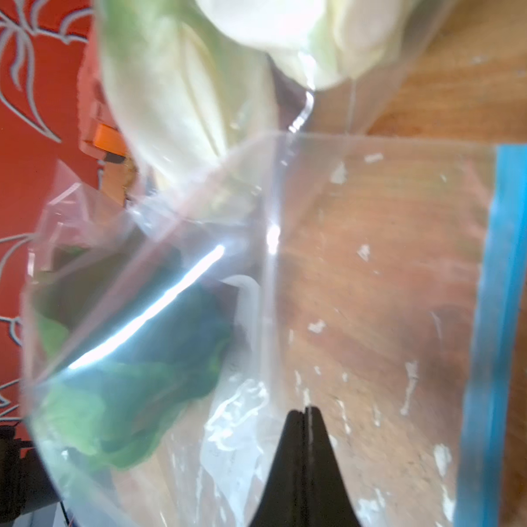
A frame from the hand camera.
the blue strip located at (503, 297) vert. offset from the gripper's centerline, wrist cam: Up 31 millimetres
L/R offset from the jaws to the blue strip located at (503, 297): Right 67 millimetres
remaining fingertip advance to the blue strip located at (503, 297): 22 millimetres
